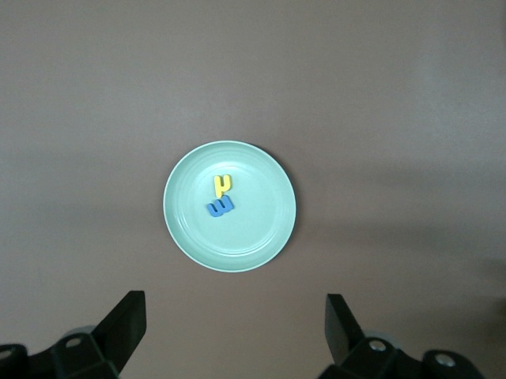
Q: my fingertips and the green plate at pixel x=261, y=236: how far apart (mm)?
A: 310
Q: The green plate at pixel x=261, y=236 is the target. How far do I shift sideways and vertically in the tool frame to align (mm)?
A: right by 19, then down by 32
